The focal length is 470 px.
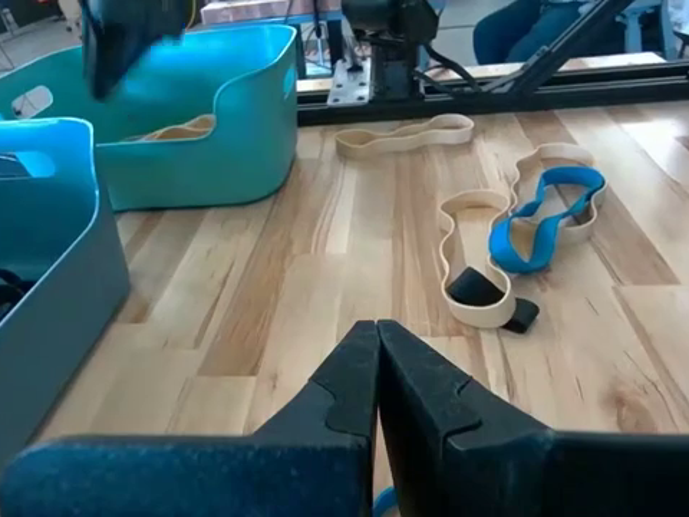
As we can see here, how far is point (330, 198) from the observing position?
0.428m

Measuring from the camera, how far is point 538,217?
0.354m

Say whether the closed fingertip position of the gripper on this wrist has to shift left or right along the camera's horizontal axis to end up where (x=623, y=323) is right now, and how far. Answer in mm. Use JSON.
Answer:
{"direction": "right", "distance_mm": 157}

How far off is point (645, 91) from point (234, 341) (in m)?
0.521

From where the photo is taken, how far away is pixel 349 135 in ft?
1.668

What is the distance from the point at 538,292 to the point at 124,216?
1.209 ft

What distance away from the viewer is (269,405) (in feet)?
0.837

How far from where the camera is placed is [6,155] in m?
0.330

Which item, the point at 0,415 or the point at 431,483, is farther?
the point at 0,415

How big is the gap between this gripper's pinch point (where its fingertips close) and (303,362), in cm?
17.6

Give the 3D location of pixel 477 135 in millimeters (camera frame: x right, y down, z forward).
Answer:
(142, -132, 502)

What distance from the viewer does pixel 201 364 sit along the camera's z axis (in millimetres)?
284

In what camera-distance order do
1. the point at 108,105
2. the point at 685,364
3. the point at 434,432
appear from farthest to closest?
the point at 108,105
the point at 685,364
the point at 434,432

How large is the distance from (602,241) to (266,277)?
0.247 meters

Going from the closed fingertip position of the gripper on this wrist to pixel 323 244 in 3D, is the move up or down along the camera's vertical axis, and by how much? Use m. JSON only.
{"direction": "up", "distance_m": 0.031}

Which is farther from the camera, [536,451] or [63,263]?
[63,263]

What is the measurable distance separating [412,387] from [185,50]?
52.8 centimetres

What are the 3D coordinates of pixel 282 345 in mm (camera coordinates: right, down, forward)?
(-39, 54, 290)

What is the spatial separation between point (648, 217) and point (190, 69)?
0.468 meters

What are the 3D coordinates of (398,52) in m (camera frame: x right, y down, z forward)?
(0.059, -0.228, 0.516)

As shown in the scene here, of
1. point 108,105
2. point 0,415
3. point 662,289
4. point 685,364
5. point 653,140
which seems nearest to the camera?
point 0,415

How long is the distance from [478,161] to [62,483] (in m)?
0.460

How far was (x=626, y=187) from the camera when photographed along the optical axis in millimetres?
392

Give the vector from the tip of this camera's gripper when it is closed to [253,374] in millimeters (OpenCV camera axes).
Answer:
(-63, 48, 164)

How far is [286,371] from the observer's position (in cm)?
27.4

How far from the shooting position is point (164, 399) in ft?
0.868

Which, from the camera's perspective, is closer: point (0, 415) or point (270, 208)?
point (0, 415)
